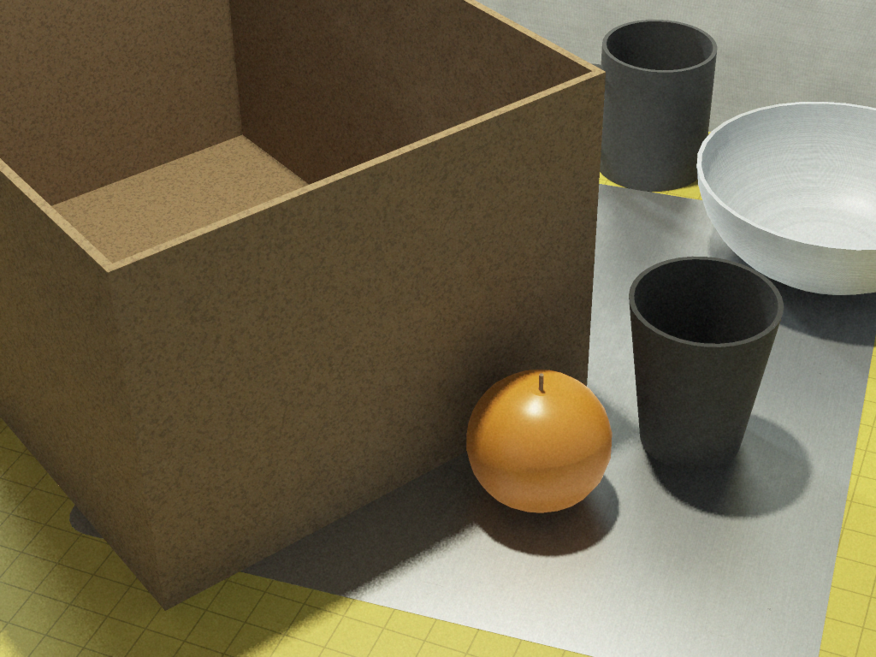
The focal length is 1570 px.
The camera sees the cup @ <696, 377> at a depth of 86.3 centimeters.
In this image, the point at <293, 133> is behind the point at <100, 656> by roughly 34.4 centimeters.
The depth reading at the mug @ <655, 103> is 111.4 centimeters.
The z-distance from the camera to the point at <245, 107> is 120.2 centimeters.
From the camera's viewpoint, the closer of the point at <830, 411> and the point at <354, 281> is the point at <354, 281>.
